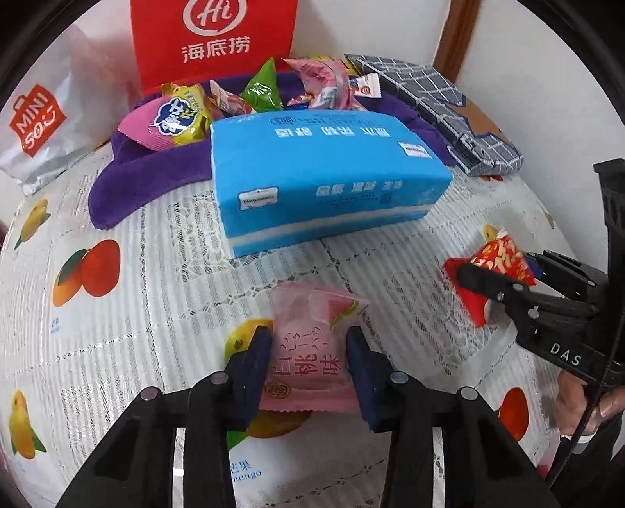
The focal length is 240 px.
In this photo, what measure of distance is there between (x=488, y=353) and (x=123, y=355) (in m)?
0.24

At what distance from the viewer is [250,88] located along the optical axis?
0.21 meters

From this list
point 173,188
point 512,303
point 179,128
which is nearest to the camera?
point 512,303

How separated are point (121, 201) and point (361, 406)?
0.21 metres

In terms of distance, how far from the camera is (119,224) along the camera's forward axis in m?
0.15

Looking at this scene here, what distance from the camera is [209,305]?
130 mm

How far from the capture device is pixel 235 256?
143 millimetres

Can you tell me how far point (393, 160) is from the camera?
126 millimetres

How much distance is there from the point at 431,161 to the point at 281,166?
103mm

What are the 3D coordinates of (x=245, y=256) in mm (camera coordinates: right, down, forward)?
(-39, -10, 148)

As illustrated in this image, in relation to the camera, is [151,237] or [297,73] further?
[297,73]

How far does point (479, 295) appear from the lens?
135 millimetres

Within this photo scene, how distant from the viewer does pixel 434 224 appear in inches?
7.25

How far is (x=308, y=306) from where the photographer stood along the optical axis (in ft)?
0.39

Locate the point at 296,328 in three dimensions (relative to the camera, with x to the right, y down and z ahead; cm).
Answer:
(-0.5, 2.7, 11.1)

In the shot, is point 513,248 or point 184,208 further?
point 184,208

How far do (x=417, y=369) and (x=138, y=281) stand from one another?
183mm

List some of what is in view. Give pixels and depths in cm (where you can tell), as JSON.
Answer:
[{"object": "red Hi paper bag", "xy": [215, 39]}, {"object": "white Miniso bag", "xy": [35, 121]}, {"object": "blue tissue pack", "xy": [320, 172], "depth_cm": 11.1}, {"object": "purple towel", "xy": [128, 184], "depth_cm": 14.0}, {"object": "pink peach snack packet", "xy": [308, 351], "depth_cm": 10.2}, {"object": "folded grey checked cloth bag", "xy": [441, 109]}]
